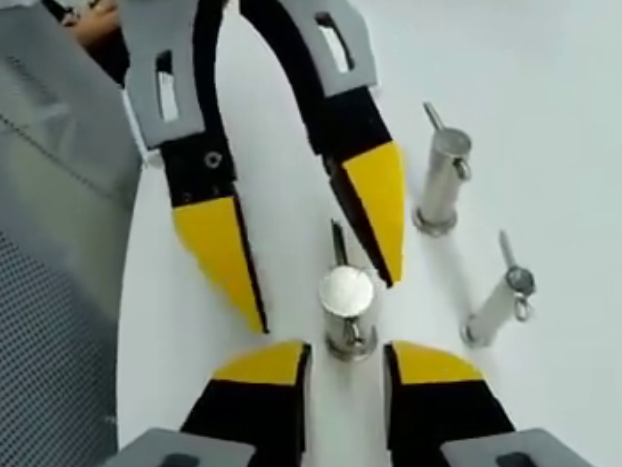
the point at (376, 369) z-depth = 175 mm
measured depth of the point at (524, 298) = 121 mm
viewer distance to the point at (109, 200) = 257 mm
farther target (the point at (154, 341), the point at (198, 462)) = the point at (154, 341)
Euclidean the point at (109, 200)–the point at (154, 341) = 123 mm
